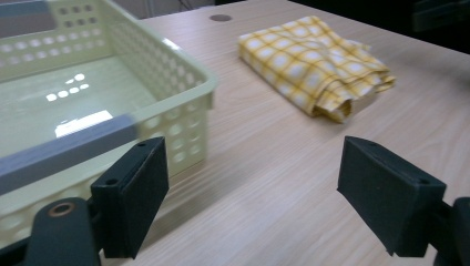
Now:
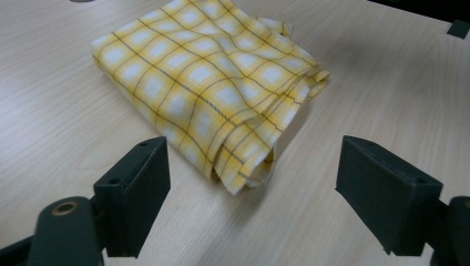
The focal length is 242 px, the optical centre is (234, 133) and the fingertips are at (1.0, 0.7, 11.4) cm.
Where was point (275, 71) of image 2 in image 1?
[358, 66]
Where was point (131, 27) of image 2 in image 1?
[263, 31]
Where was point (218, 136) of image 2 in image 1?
[323, 83]
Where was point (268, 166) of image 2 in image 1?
[348, 114]
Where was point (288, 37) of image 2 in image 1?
[367, 51]
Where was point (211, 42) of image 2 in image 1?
[316, 44]
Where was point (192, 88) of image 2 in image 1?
[307, 61]
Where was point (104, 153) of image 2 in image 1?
[242, 93]
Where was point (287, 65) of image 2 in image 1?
[366, 65]
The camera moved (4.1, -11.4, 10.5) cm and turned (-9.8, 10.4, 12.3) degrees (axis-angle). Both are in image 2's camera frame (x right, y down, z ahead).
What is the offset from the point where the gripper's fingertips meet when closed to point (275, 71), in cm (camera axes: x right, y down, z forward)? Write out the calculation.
Same point in image 1: (358, 66)
Lens distortion: small
Without the rotation = (358, 66) rotated by (9.8, -10.4, -12.3) degrees = (293, 4)
Disparity in y = 4 - 71 = -67 px
Pixels from centre = 4 - 133 = -129 px
Depth = (focal length * move down - pixels from centre * move ahead) / disparity = (242 * (-11.4) - (-129) * 10.5) / (-67) = (-2758.8 - (-1354.5)) / (-67) = -1404.3 / (-67) = 21.0 cm
Right of the camera = (x - centre x) * depth / focal length = (275 - 234) * 21.0 / 242 = 3.6 cm
Down from the camera = (y - centre y) * depth / focal length = (71 - 133) * 21.0 / 242 = -5.4 cm
Offset = (right, down, depth) - fingertips = (3.6, -5.4, 21.0) - (1.0, 0.7, 11.4) = (2.6, -6.1, 9.6) cm
If I closed now, would that point be between the fingertips? no
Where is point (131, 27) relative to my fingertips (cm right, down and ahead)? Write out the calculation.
Same point in image 1: (263, 31)
Lens distortion: small
Without the rotation = (263, 31) rotated by (9.8, -10.4, -12.3) degrees = (190, -22)
Disparity in x = 190 - 131 = 59 px
Pixels from centre = 190 - 234 = -44 px
Depth = (focal length * move right - pixels from centre * move ahead) / disparity = (242 * 4.1 - (-44) * 10.5) / 59 = (992.2 - (-462)) / 59 = 1454.2 / 59 = 24.6 cm
Right of the camera: about -10.7 cm
Down from the camera: about -10.9 cm
Offset = (right, down, depth) - fingertips = (-10.7, -10.9, 24.6) - (1.0, 0.7, 11.4) = (-11.7, -11.6, 13.2) cm
If I closed now, would that point be between the fingertips? no
